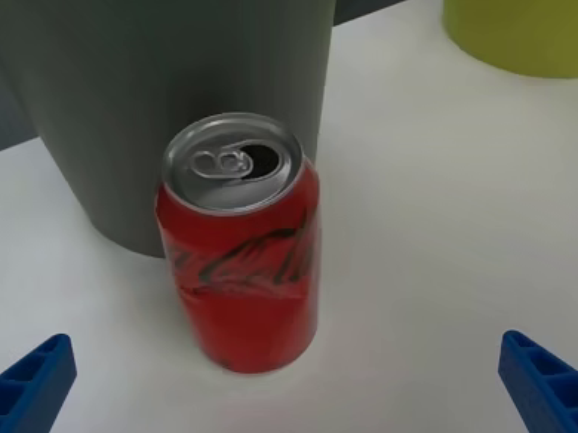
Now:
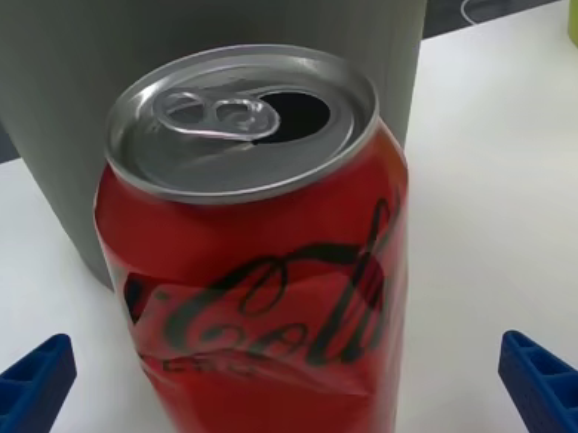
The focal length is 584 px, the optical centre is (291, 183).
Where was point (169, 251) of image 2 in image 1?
[205, 237]
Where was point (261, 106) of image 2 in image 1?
[242, 155]
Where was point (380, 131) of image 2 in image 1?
[305, 168]
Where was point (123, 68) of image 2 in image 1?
[145, 118]
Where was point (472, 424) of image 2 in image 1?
[363, 314]
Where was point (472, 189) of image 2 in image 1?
[366, 157]
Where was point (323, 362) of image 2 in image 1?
[279, 284]
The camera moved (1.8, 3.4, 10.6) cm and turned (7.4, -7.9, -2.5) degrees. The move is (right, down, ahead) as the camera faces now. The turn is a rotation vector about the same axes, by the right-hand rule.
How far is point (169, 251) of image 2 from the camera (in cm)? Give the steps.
Same point in image 1: (205, 237)
Lens distortion: small
Corrected for the turn = (205, 237) rotated by (-7.4, 7.9, 2.5) degrees = (281, 311)
Disparity in x = 281 - 169 = 112 px
Pixels from centre = 281 - 291 = -10 px
Depth = (focal length × move right - pixels from centre × move ahead) / disparity = (584 × 1.8 - (-10) × 10.6) / 112 = (1051.2 - (-106)) / 112 = 1157.2 / 112 = 10.3 cm
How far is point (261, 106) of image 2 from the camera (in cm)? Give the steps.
Same point in image 1: (242, 155)
Lens distortion: small
Corrected for the turn = (242, 155) rotated by (-7.4, 7.9, 2.5) degrees = (322, 230)
Disparity in y = 230 - 106 = 124 px
Pixels from centre = 230 - 183 = 47 px
Depth = (focal length × move down - pixels from centre × move ahead) / disparity = (584 × 3.4 - 47 × 10.6) / 124 = (1985.6 - 498.2) / 124 = 1487.4 / 124 = 12.0 cm
